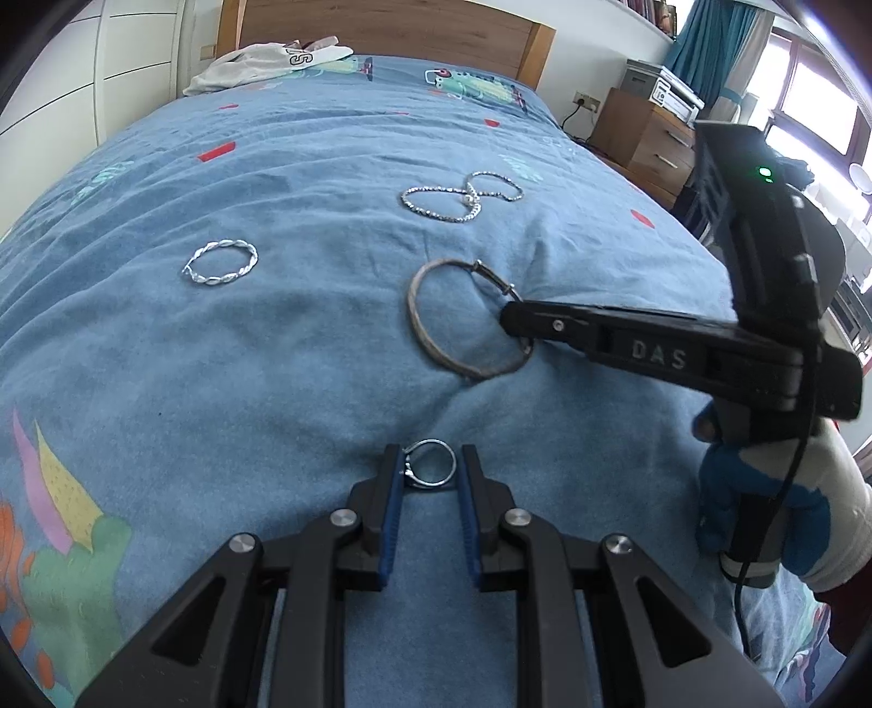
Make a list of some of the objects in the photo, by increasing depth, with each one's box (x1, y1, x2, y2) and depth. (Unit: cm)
silver twisted bracelet: [400, 170, 524, 223], 23.5 cm
wooden drawer cabinet: [588, 88, 695, 208], 114.3 cm

